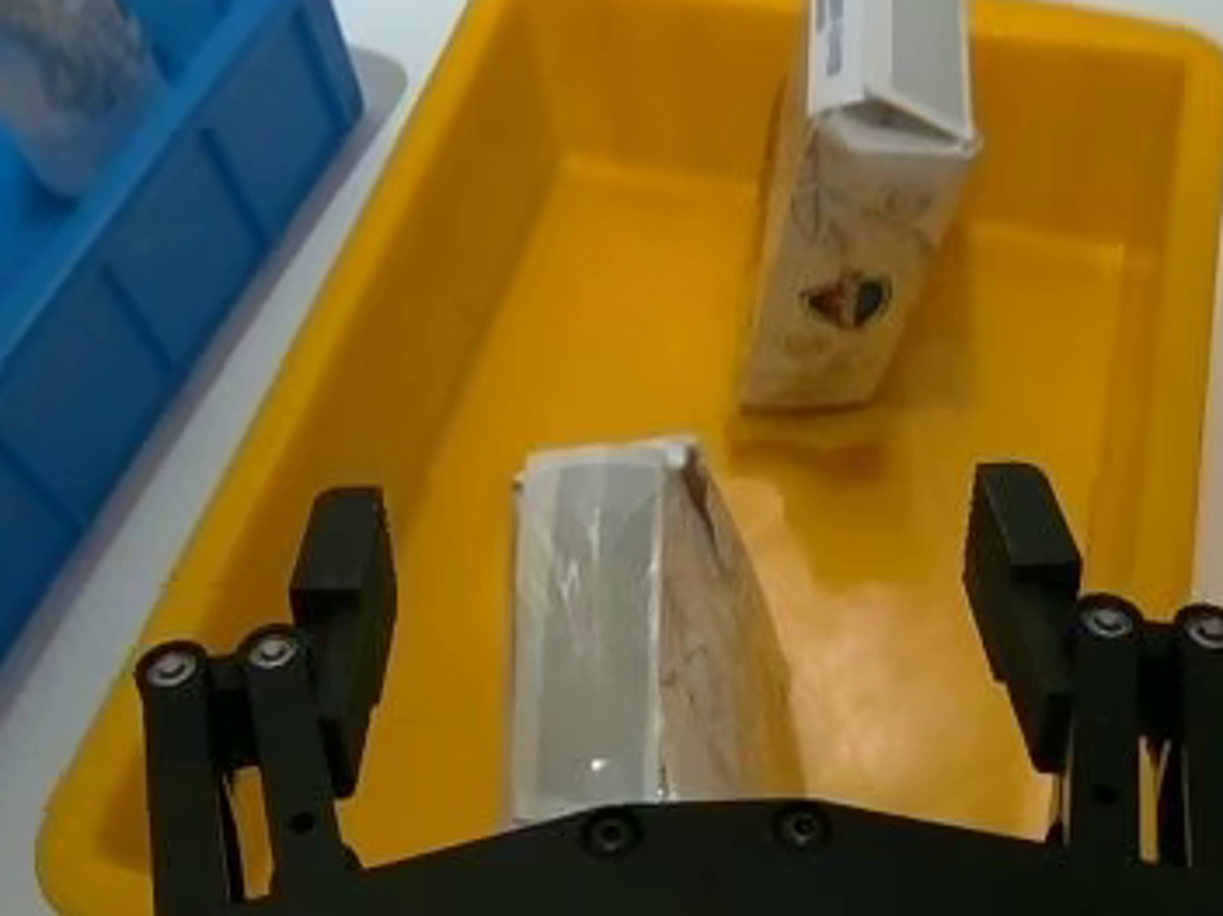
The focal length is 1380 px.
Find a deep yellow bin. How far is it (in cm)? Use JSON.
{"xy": [538, 283], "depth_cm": 37.2}
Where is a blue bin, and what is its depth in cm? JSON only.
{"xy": [57, 318], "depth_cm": 30.4}
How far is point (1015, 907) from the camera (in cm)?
11.2
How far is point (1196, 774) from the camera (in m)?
0.140
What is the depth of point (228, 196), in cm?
36.5
